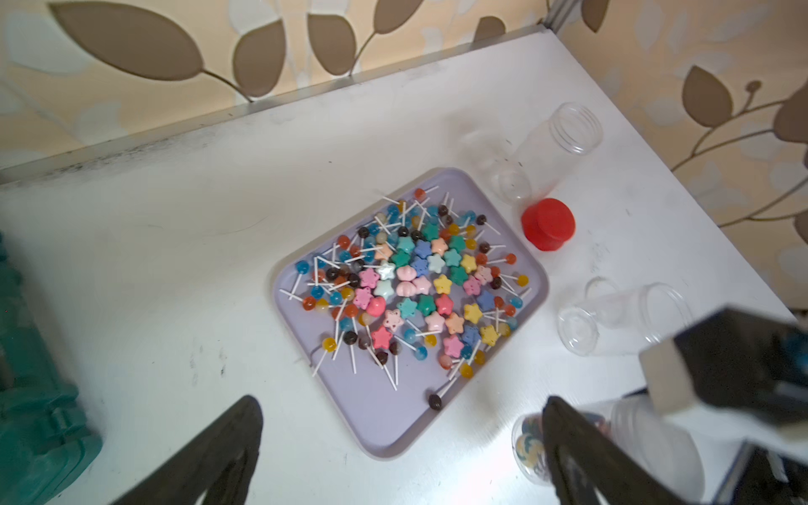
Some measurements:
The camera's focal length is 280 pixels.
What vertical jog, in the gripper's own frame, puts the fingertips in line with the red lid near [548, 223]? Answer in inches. down 2.3 inches
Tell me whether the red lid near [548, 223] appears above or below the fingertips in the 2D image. above
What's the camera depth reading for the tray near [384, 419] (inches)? around 11.7 inches
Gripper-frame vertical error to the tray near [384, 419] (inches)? down 7.6 inches
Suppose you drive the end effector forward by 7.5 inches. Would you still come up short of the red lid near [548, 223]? yes
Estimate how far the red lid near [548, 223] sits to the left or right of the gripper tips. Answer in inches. right 8.2 inches
